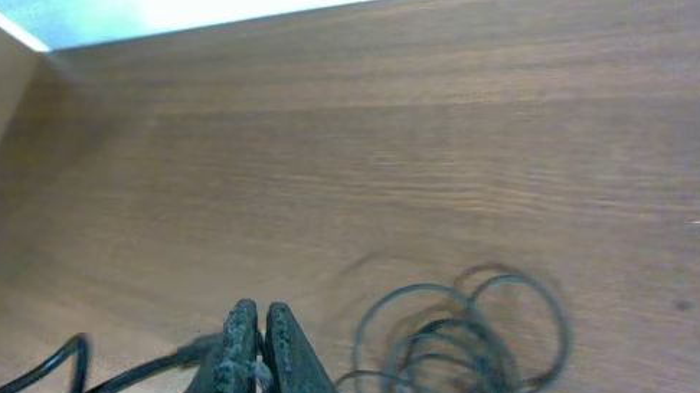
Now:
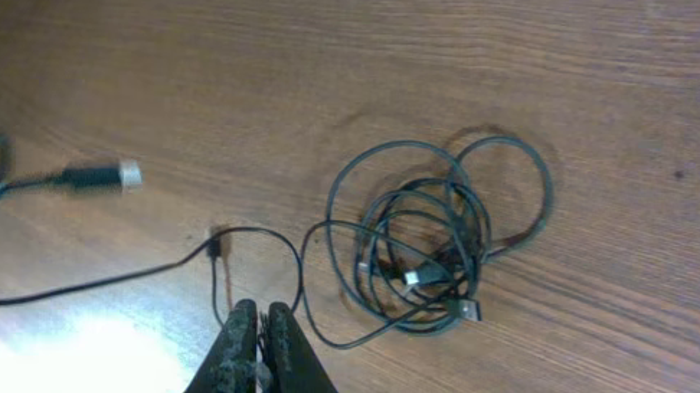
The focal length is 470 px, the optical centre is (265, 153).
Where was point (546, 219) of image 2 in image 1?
[568, 357]
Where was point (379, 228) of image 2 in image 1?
[404, 374]
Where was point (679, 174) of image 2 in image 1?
[682, 306]
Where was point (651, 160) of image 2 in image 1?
[653, 292]
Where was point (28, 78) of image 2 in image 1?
[32, 229]
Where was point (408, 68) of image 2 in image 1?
[409, 211]
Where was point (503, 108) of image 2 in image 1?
[504, 247]
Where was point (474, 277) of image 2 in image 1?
out of view
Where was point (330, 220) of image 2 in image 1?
[359, 371]
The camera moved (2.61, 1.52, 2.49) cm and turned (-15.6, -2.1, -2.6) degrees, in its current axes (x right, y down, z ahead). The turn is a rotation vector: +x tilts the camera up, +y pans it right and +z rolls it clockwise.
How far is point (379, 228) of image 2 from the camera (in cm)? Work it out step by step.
Same point in image 1: (404, 374)
Lens distortion: small
With the camera's turn undone = (404, 374) rotated by (15.6, 2.1, 2.6) degrees = (404, 240)
Parallax in x = 404 - 379 = 25 px
Pixels from centre = 404 - 265 = 139 px
Depth = (focal length * move right - pixels from centre * move ahead) / parallax = (470 * 2.61 - 139 * 2.49) / 25 = (1226.7 - 346.11) / 25 = 880.59 / 25 = 35.2 cm
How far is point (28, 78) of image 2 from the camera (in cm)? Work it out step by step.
Same point in image 1: (32, 229)
Lens distortion: small
With the camera's turn undone = (32, 229) rotated by (15.6, 2.1, 2.6) degrees = (54, 90)
Parallax in x = 54 - 28 = 26 px
Pixels from centre = 54 - 265 = -211 px
Depth = (focal length * move right - pixels from centre * move ahead) / parallax = (470 * 2.61 - (-211) * 2.49) / 26 = (1226.7 - (-525.39)) / 26 = 1752.09 / 26 = 67.4 cm
